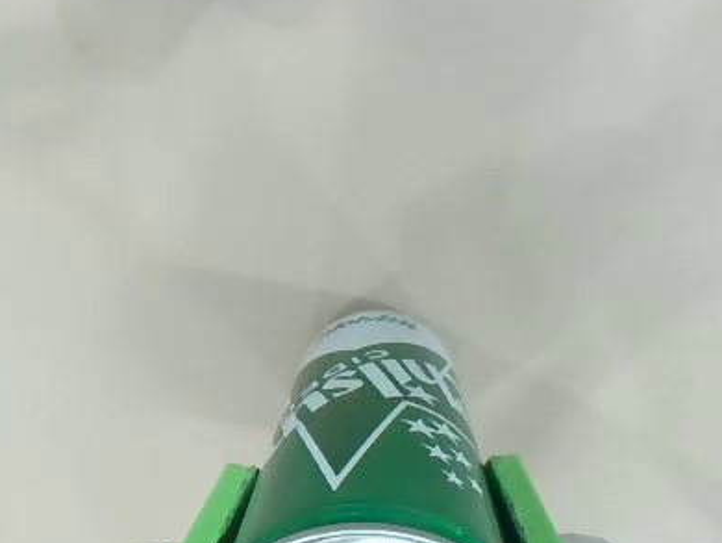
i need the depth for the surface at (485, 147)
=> 0.212 m
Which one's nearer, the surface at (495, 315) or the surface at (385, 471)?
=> the surface at (385, 471)
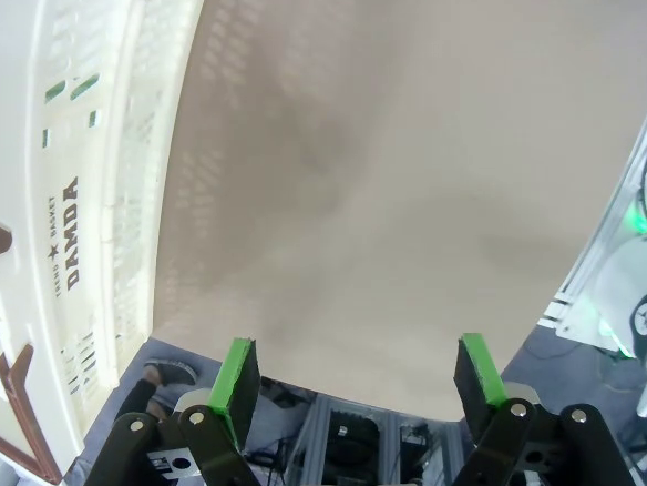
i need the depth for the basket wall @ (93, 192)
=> 0.219 m
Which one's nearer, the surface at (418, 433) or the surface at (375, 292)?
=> the surface at (375, 292)
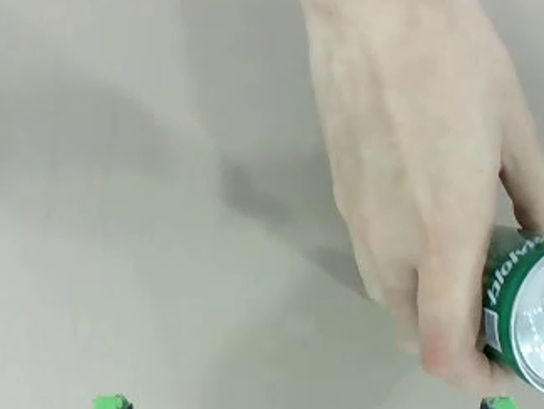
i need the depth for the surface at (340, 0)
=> 0.183 m
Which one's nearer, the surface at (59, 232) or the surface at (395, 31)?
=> the surface at (395, 31)
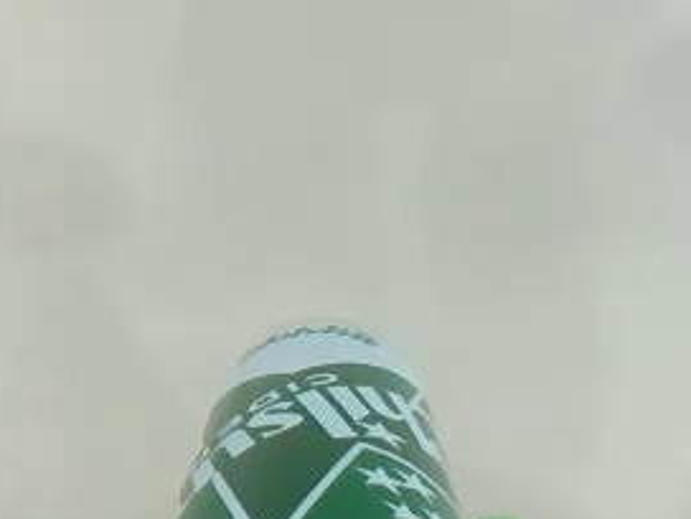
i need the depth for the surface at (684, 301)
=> 0.467 m
